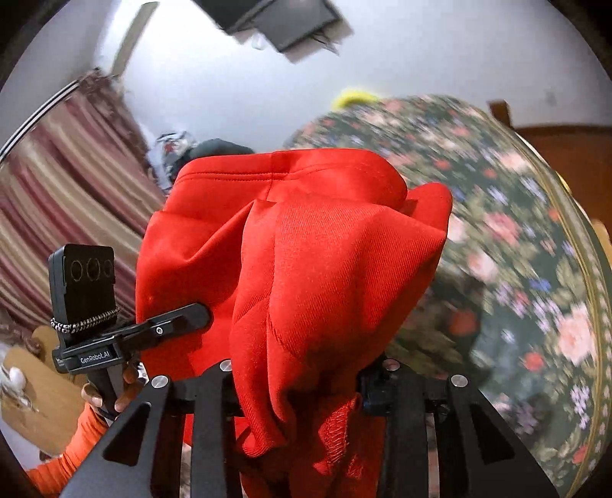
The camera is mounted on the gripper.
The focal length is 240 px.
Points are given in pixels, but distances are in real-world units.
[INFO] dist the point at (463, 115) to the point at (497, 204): 34.5cm
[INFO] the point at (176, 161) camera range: 147.4cm
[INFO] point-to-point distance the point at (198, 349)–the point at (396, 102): 70.4cm
